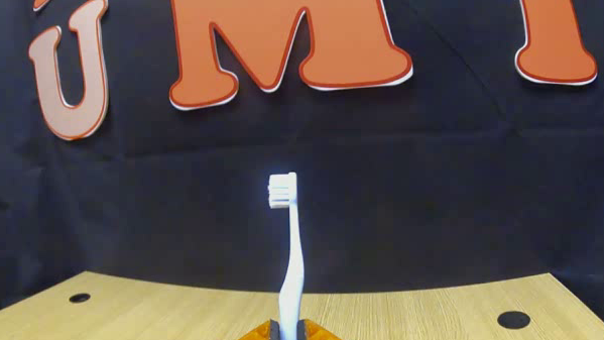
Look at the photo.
Question: How much distance separates the camera from the spot at column 76, row 233 (meters)?
Answer: approx. 0.656 metres

Question: Looking at this photo, is the spot at column 460, row 83 or the spot at column 75, row 52 farther from where the picture was taken?
Answer: the spot at column 75, row 52

Question: What distance separates the spot at column 481, row 237 from the camera (meters)?
Answer: approx. 0.454 metres

Question: Which is farther out, the spot at column 473, row 58 or the spot at column 228, row 90?
Answer: the spot at column 228, row 90

Question: distance from the spot at column 76, row 233 to the spot at column 481, row 237 (meters)?
Answer: approx. 0.881 metres

Question: For this image, determine the depth of the spot at column 366, row 156. Use meters.
Answer: approx. 0.449 metres

Question: Could you tell me how far apart the spot at column 228, row 90 and the spot at column 473, row 58 really are (meters)?
Answer: approx. 0.349 metres

Question: The spot at column 460, row 83 to the spot at column 366, row 156, how far (meters)?
Answer: approx. 0.177 metres

